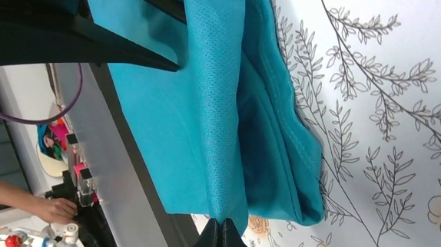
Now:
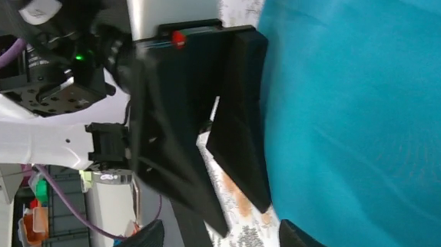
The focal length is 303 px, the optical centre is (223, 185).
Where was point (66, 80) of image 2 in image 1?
out of view
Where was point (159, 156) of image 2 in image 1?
out of view
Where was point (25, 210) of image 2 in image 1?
out of view
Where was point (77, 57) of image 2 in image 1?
out of view
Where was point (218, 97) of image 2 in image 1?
out of view
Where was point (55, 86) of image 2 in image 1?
out of view
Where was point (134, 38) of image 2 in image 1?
out of view
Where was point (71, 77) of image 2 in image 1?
out of view
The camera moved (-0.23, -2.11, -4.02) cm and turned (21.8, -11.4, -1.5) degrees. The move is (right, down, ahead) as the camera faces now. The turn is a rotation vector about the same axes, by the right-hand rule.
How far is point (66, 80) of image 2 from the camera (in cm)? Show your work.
Same point in image 1: out of view, so can't triangulate
Estimated depth ≈ 24.0 cm
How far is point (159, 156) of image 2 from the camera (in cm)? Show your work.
Same point in image 1: out of view, so can't triangulate
Estimated depth ≈ 20.2 cm
